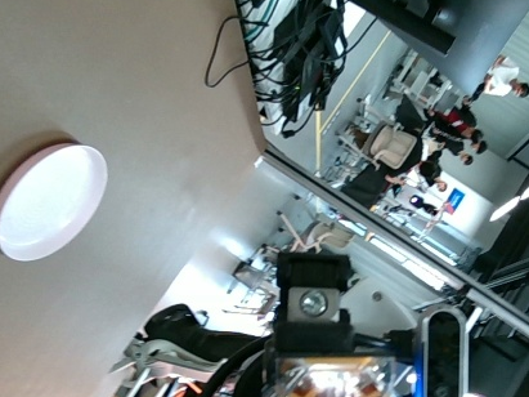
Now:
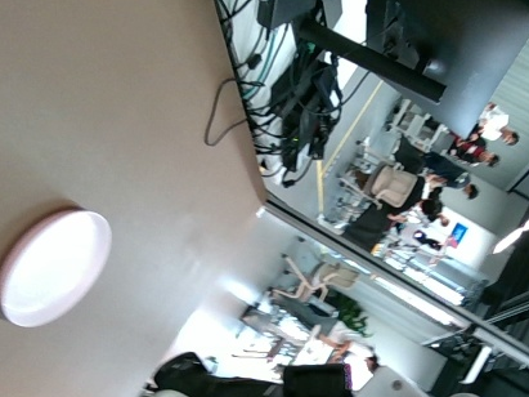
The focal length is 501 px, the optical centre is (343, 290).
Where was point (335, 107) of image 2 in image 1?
[339, 55]
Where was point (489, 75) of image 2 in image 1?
[500, 28]
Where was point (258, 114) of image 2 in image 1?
[260, 57]
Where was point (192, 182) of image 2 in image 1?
[191, 124]
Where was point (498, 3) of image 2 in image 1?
out of view
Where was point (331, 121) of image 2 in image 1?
[334, 71]
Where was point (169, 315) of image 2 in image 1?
[163, 262]
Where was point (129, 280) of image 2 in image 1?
[124, 222]
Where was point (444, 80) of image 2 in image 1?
[454, 31]
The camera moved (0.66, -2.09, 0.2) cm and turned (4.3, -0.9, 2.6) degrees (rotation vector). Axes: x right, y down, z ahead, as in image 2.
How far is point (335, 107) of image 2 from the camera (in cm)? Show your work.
Same point in image 1: (339, 55)
Lens distortion: small
Corrected for the turn = (339, 55) rotated by (-4.3, 0.9, -2.6) degrees = (337, 100)
Disparity in y = 100 - 107 = -7 px, too small to triangulate
Depth ≈ 126.6 cm
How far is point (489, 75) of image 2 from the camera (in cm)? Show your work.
Same point in image 1: (500, 28)
Lens distortion: small
Corrected for the turn = (500, 28) rotated by (-4.3, 0.9, -2.6) degrees = (492, 66)
Disparity in y = 66 - 75 = -9 px, too small to triangulate
Depth ≈ 98.1 cm
